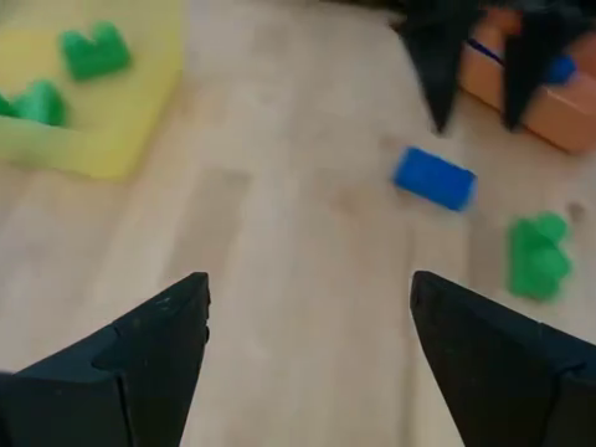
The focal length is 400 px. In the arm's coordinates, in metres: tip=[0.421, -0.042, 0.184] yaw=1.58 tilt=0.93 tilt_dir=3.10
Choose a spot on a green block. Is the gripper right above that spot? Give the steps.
Green block: at (97, 57)
Where the gripper would land: (270, 410)
Gap right in the image ≈ -0.171 m
Gap up in the image ≈ 0.309 m
Image right, in the arm's axes = (cos(yaw), sin(yaw)) = (cos(1.58), sin(1.58)) = (-0.009, 1.000)
Image up, in the arm's axes = (-sin(yaw), cos(yaw)) = (-1.000, -0.009)
Move = gap right * image right + gap up * image up = -0.171 * (-0.009, 1.000) + 0.309 * (-1.000, -0.009) = (-0.307, -0.174) m
Target = tip + move = (0.421, -0.042) + (-0.307, -0.174) = (0.114, -0.216) m
Length of the move = sqrt((-0.307)^2 + (-0.174)^2) = 0.353 m
Lined up (within 0.02 m)? 0.353 >= 0.02, so no
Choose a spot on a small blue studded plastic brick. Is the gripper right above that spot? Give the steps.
Small blue studded plastic brick: at (427, 175)
Where the gripper would land: (270, 410)
Gap right in the image ≈ 0.131 m
Gap up in the image ≈ 0.180 m
Image right, in the arm's axes = (cos(yaw), sin(yaw)) = (cos(1.58), sin(1.58)) = (-0.009, 1.000)
Image up, in the arm's axes = (-sin(yaw), cos(yaw)) = (-1.000, -0.009)
Move = gap right * image right + gap up * image up = 0.131 * (-0.009, 1.000) + 0.180 * (-1.000, -0.009) = (-0.181, 0.129) m
Target = tip + move = (0.421, -0.042) + (-0.181, 0.129) = (0.240, 0.087) m
Length of the move = sqrt((-0.181)^2 + 0.129^2) = 0.222 m
Lined up (within 0.02 m)? 0.222 >= 0.02, so no
